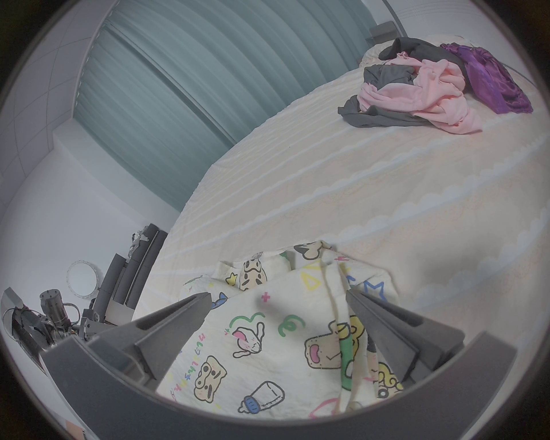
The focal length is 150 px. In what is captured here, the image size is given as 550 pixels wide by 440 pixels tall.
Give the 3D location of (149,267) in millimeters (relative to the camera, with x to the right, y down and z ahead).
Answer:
(-1718, 641, 1605)

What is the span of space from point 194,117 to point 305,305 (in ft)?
5.558

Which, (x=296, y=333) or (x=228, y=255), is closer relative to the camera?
(x=296, y=333)

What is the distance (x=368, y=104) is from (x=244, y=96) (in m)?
1.255

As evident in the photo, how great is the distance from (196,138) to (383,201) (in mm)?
1716

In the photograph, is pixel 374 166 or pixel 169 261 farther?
pixel 169 261

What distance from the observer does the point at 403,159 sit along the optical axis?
0.460ft

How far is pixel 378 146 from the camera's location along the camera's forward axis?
0.177 meters

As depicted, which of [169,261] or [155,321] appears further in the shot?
[169,261]

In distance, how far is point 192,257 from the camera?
357mm

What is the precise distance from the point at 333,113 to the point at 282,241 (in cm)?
38.6

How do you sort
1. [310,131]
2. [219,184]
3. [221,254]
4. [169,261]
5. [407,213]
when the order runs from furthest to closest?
[219,184] → [169,261] → [310,131] → [221,254] → [407,213]

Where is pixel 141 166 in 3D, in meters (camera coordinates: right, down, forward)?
(-1.841, -0.751, 1.547)

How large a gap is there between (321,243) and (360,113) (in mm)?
260

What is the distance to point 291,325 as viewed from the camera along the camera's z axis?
0.314 feet

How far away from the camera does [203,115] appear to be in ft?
3.766

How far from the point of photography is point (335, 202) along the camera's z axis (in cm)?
17.5

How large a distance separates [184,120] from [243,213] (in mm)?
1540

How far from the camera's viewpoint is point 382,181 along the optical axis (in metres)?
0.146

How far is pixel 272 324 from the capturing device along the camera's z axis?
0.333 feet

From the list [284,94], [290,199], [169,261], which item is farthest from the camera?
[284,94]

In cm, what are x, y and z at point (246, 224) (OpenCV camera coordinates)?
(-5.2, 0.7, 27.4)

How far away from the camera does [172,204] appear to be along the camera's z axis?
210.7cm
